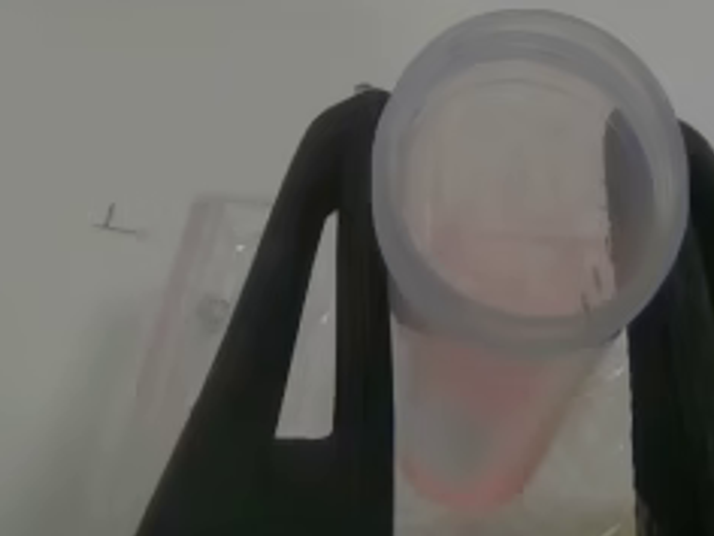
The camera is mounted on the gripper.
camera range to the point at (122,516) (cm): 29.1
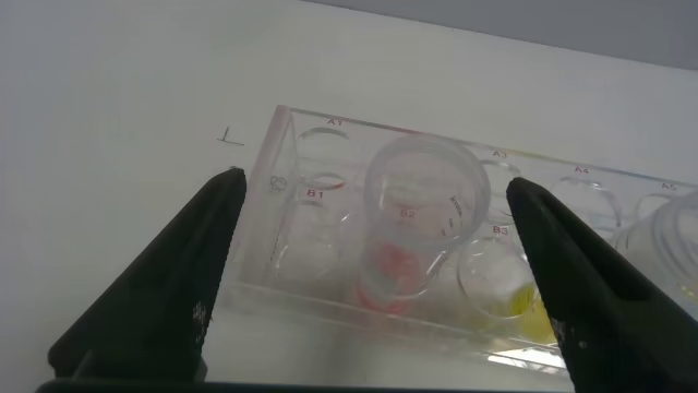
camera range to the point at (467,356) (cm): 17.8
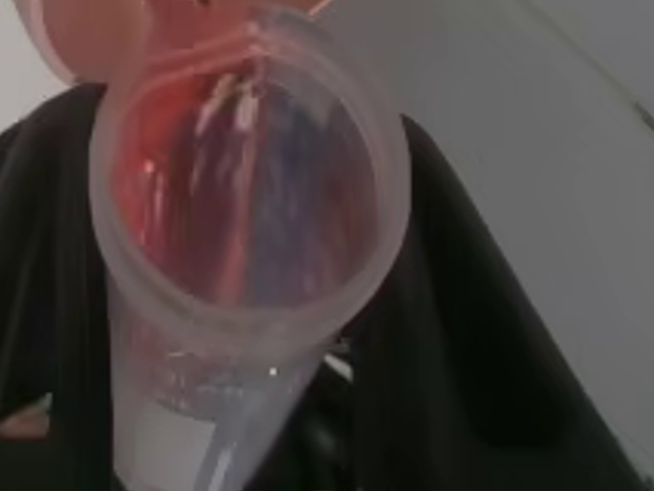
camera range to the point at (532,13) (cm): 44.3
